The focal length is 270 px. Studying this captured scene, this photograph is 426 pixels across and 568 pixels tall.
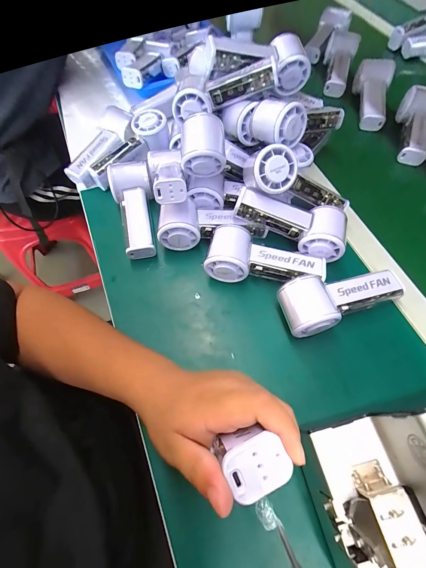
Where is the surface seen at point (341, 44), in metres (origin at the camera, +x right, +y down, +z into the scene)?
(0.268, -0.498, 0.572)

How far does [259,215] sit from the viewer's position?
1.201 feet

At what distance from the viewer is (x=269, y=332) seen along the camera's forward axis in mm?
341

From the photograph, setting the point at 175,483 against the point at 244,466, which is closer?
the point at 244,466

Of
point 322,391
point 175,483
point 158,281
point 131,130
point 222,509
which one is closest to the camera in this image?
point 222,509

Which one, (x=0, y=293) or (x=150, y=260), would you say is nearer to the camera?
(x=0, y=293)

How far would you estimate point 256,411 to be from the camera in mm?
169

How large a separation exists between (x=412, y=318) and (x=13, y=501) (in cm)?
43.9

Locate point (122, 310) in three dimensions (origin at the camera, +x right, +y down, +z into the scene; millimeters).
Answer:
(-120, 35, 363)

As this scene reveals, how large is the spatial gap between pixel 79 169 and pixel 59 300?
0.795 feet

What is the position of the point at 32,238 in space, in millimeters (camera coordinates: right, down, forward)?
(-521, -130, 792)

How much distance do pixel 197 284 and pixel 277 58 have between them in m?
0.342

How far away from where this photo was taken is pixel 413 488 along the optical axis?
209 mm

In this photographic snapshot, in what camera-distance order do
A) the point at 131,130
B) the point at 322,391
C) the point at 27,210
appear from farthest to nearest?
the point at 27,210 > the point at 131,130 > the point at 322,391

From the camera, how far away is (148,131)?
0.430m

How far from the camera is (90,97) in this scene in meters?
0.468

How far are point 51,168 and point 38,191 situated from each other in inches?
3.43

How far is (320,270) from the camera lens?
13.87 inches

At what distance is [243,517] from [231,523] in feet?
0.040

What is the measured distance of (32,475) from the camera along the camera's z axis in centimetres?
20.8

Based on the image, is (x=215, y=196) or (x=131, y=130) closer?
(x=215, y=196)

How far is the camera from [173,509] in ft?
0.872

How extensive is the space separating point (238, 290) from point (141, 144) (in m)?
0.284
